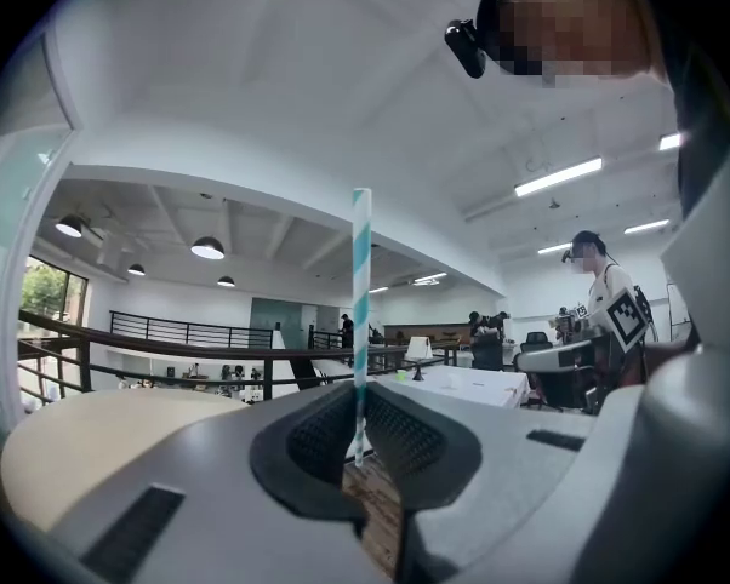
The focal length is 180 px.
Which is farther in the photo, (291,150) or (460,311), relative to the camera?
(460,311)

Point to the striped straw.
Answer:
[363,314]

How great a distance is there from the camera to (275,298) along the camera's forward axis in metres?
6.74

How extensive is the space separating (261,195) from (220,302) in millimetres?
6248

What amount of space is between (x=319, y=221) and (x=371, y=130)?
1.56m

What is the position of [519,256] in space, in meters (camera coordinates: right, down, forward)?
(4.680, -1.099, 4.605)

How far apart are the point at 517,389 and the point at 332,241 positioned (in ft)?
16.49

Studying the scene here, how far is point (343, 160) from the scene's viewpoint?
5.726 feet

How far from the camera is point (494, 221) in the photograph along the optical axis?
3.43 metres

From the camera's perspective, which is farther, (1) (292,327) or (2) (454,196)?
(1) (292,327)

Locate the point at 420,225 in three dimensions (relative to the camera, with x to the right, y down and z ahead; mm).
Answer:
(746, -893, 2357)

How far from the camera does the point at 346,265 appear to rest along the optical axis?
7207 mm

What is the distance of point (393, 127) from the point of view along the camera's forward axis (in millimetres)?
1895

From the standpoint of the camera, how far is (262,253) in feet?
19.72

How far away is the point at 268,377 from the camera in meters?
1.09

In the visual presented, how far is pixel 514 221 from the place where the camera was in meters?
3.29

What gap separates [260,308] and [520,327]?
29.297ft

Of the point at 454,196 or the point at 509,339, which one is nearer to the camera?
the point at 454,196
